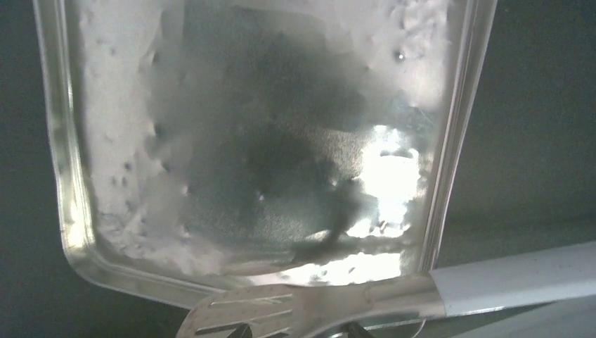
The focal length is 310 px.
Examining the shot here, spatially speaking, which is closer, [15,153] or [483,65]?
[483,65]

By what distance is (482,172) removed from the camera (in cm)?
12.5

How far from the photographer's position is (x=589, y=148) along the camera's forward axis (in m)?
0.118

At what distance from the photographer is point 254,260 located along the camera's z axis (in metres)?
0.150

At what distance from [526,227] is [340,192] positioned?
0.079m

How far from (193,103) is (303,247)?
0.277 ft

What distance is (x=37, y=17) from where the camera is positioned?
0.147 metres

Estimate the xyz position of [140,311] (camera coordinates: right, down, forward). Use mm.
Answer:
(-88, 81, 173)

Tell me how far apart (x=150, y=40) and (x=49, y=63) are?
5.8 centimetres

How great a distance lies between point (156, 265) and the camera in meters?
0.162

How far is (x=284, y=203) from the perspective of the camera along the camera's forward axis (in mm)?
141

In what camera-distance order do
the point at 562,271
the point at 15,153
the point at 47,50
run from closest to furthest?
the point at 562,271 < the point at 47,50 < the point at 15,153

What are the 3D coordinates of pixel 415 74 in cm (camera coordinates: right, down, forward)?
(4.9, -3.8, 12.1)

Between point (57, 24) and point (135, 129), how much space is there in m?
0.062

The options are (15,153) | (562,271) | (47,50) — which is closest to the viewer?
(562,271)

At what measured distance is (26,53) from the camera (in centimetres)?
15.8

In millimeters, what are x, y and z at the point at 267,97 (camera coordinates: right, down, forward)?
(-12, -32, 133)

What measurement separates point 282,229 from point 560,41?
0.438ft

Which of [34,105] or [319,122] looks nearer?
[319,122]

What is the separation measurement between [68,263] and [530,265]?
0.756 ft

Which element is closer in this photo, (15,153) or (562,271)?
(562,271)

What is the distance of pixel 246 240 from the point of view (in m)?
0.148

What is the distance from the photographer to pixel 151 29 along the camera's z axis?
13.9 centimetres
